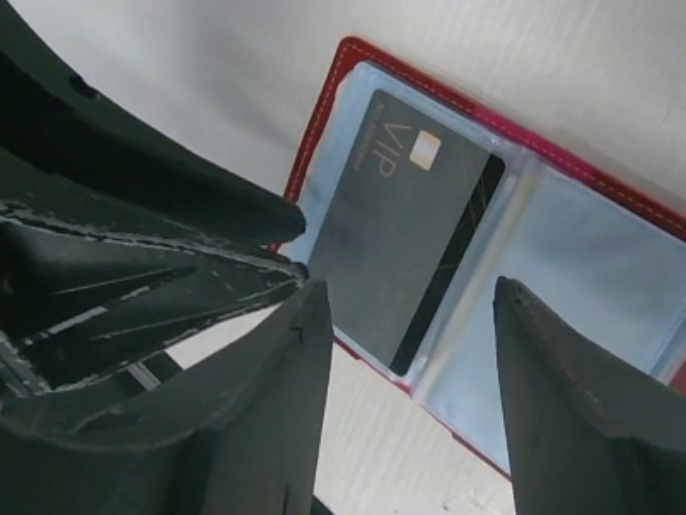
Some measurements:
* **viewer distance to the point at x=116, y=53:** 0.32 m
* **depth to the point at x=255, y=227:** 0.23 m
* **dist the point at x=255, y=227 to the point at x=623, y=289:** 0.12 m
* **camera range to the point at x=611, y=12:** 0.18 m
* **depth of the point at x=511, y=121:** 0.20 m
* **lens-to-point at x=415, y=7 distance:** 0.22 m
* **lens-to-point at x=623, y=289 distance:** 0.18 m
